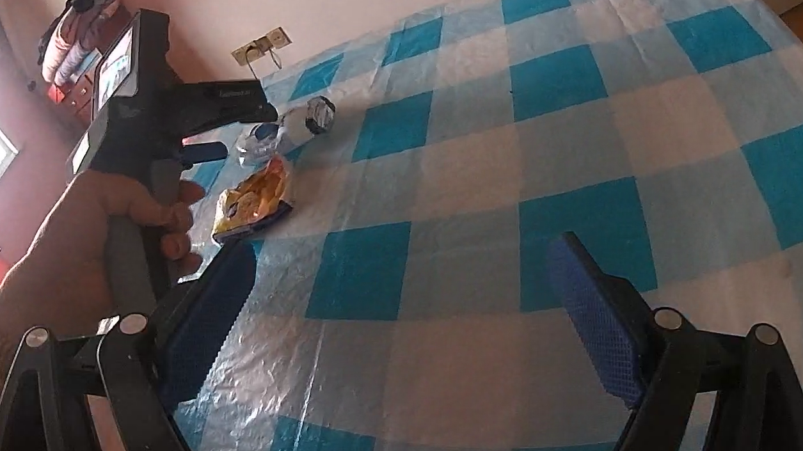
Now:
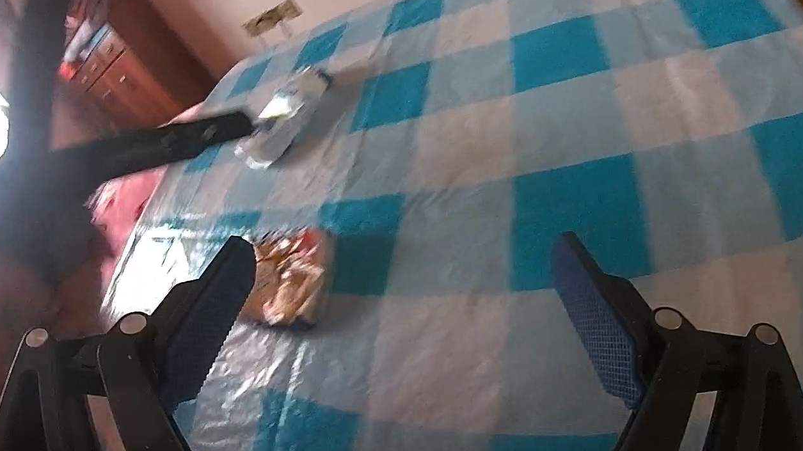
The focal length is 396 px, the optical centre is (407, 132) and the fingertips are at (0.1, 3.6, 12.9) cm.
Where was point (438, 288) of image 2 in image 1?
[449, 312]
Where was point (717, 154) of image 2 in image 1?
[714, 172]
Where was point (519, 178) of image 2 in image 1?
[524, 203]
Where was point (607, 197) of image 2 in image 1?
[610, 218]
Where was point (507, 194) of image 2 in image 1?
[513, 219]
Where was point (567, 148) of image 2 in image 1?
[568, 174]
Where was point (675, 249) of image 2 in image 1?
[678, 263]
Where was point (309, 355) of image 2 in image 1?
[320, 381]
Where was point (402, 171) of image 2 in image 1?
[408, 200]
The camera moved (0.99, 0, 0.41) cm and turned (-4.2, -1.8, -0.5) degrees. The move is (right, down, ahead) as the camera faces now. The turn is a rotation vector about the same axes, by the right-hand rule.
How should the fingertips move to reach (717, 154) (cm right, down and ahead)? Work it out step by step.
Same point in image 1: (714, 172)
Lens distortion: too large to triangulate
Depth ≈ 12.7 cm
Right of the camera ≈ 13.0 cm
Down from the camera ≈ 0.9 cm
Offset = (right, down, depth) - fingertips = (13.0, 0.9, 12.7) - (0.1, 3.6, 12.9) = (12.9, -2.7, -0.2) cm
Between the fingers? no
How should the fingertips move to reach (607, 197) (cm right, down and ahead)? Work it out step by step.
Same point in image 1: (610, 218)
Lens distortion: too large to triangulate
Depth ≈ 14.5 cm
Right of the camera ≈ 8.2 cm
Down from the camera ≈ 2.6 cm
Offset = (right, down, depth) - fingertips = (8.2, 2.6, 14.5) - (0.1, 3.6, 12.9) = (8.1, -1.0, 1.6) cm
Between the fingers? no
